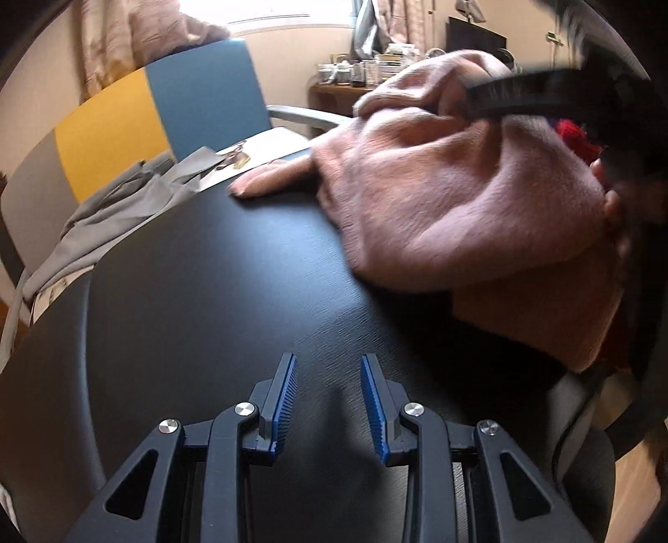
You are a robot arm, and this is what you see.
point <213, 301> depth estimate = 222 mm
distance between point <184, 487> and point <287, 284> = 186 mm
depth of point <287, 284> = 226 mm
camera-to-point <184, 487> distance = 51 mm
